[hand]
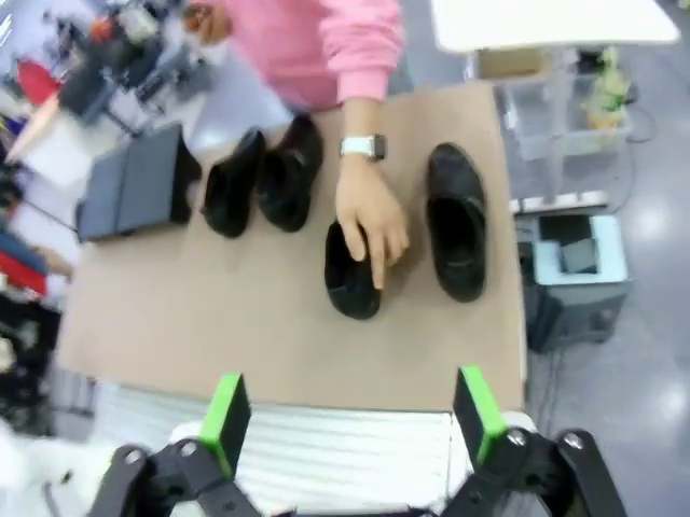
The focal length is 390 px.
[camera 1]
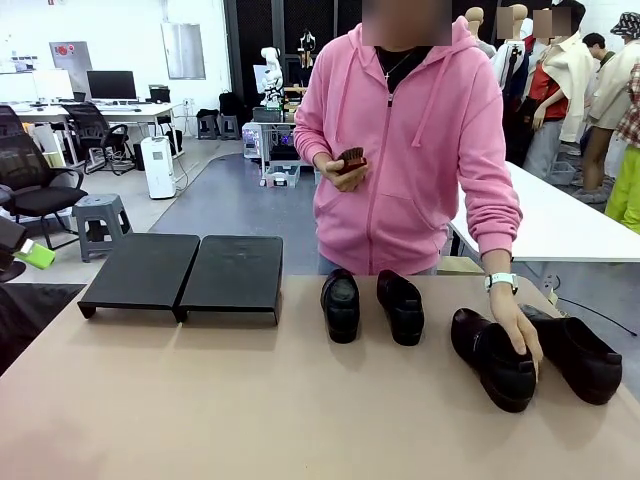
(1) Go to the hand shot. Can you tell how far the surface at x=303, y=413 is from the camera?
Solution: 0.725 m.
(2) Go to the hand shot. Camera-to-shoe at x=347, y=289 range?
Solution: 0.530 m.
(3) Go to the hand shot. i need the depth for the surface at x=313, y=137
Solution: 0.751 m.
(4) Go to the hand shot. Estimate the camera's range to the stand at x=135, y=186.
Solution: 0.874 m.
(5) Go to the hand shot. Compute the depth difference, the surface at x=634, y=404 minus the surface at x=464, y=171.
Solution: 0.478 m.
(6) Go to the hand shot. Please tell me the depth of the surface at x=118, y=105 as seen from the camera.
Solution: 3.526 m.
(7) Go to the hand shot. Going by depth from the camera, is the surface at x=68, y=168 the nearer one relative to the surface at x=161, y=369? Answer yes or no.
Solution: No.
